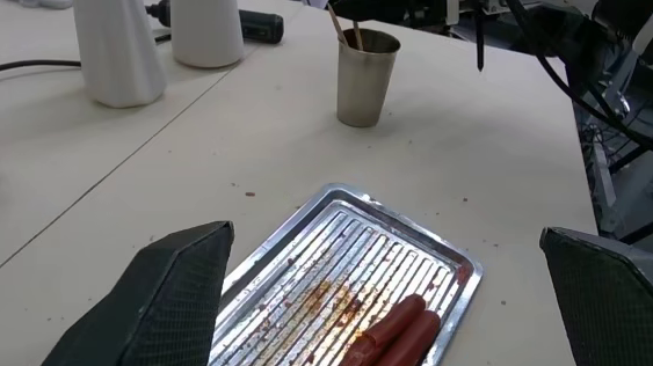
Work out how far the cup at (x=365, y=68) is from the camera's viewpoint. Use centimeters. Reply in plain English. The camera is separated from the cup at (x=365, y=68) by 42.0 centimeters.
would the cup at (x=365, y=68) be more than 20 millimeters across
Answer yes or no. Yes.
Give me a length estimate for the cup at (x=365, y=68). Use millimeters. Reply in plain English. The length of the cup at (x=365, y=68) is about 95 millimeters.
